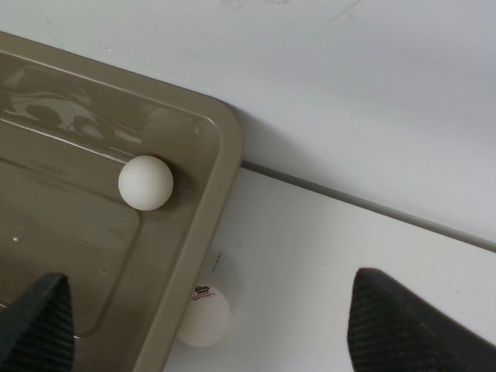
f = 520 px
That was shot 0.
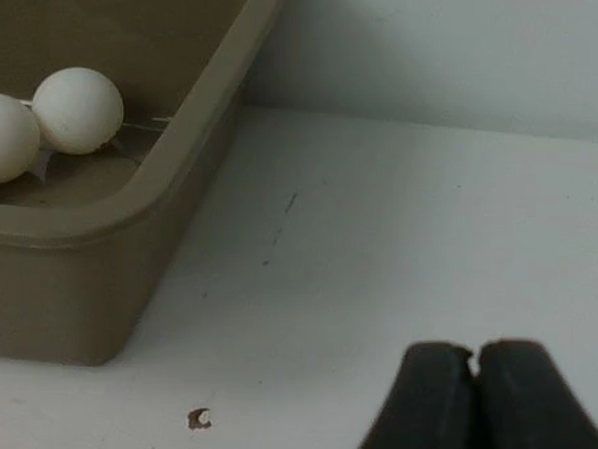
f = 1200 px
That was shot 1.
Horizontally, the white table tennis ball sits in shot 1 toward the left.
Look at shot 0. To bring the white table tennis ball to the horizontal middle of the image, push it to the right.
